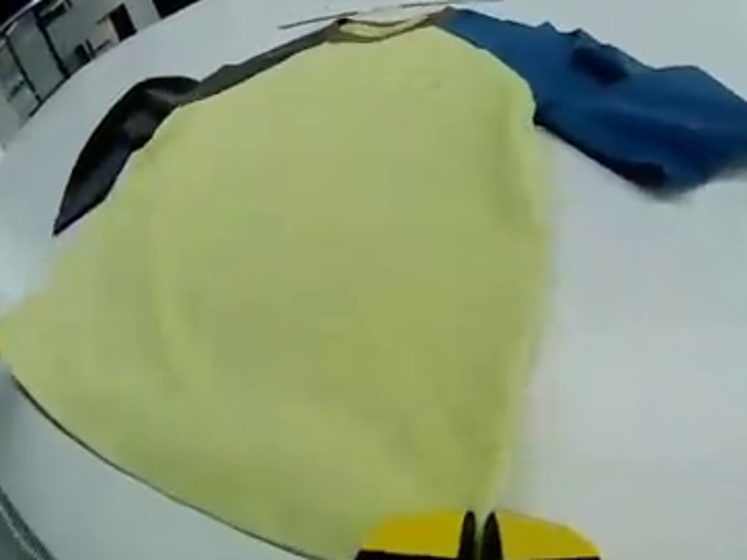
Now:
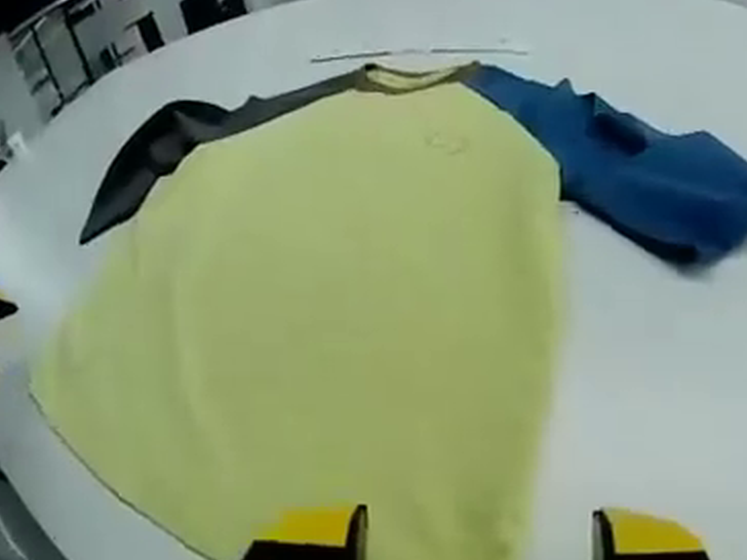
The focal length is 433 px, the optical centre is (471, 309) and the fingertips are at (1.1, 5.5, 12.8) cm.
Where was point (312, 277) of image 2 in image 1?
[284, 229]
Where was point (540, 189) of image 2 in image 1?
[520, 122]
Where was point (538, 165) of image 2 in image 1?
[517, 98]
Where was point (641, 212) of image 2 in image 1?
[625, 142]
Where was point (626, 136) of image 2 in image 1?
[607, 67]
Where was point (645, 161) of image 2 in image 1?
[627, 92]
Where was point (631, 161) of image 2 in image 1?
[612, 92]
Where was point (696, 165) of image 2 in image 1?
[681, 96]
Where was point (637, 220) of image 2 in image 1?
[620, 150]
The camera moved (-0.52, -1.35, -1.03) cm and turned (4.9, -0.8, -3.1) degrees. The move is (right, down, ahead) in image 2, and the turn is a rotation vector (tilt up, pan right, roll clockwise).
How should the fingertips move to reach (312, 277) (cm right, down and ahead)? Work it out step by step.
Same point in image 1: (284, 229)
Lens distortion: too large to triangulate
Estimated depth ≈ 22.6 cm
Right of the camera ≈ -8.7 cm
Down from the camera ≈ -1.7 cm
From the fingertips = (right, down, depth) - fingertips = (-8.7, -1.7, 22.6) - (1.1, 5.5, 12.8) = (-9.8, -7.2, 9.8) cm
Between the fingers? no
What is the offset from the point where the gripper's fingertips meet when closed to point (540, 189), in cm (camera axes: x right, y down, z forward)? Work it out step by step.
Same point in image 1: (520, 122)
Lens distortion: too large to triangulate
Estimated depth ≈ 24.4 cm
Right of the camera ≈ 4.0 cm
Down from the camera ≈ -7.0 cm
From the fingertips = (right, down, depth) - fingertips = (4.0, -7.0, 24.4) - (1.1, 5.5, 12.8) = (2.9, -12.5, 11.6) cm
Between the fingers? no
